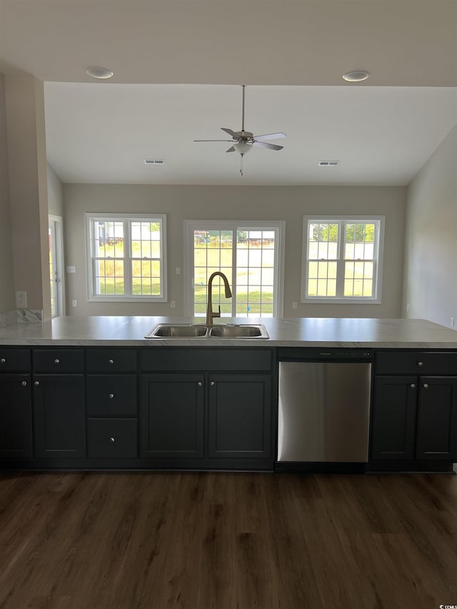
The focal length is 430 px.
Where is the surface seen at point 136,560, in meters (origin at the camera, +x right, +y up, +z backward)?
(-0.43, -1.19, -1.99)

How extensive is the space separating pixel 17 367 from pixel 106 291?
17.3ft

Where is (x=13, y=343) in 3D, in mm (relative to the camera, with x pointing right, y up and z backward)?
(-1359, -248, -2709)

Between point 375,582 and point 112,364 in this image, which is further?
point 112,364

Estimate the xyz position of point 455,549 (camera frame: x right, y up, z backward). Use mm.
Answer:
(1109, -1198, -2100)

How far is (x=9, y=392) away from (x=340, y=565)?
216cm

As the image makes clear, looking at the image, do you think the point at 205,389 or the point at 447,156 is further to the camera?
the point at 447,156

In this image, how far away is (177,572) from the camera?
6.31ft

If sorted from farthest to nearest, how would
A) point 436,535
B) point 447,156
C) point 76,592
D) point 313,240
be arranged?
point 313,240
point 447,156
point 436,535
point 76,592

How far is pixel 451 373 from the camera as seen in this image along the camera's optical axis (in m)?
2.76

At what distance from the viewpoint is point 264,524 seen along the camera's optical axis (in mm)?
2283

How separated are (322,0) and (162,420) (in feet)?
8.31

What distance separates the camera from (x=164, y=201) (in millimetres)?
7641

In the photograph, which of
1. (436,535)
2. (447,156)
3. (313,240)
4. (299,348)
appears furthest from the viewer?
(313,240)

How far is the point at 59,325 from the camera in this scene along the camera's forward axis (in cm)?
317

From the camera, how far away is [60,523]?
2.28 metres

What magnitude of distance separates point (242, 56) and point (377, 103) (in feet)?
10.9

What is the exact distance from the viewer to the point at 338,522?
2314mm

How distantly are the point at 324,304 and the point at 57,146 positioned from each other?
5108 mm

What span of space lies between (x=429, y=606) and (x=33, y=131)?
3.69 metres

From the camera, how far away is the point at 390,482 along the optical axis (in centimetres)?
274

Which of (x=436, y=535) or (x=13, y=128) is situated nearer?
(x=436, y=535)

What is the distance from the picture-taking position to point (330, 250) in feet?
25.6
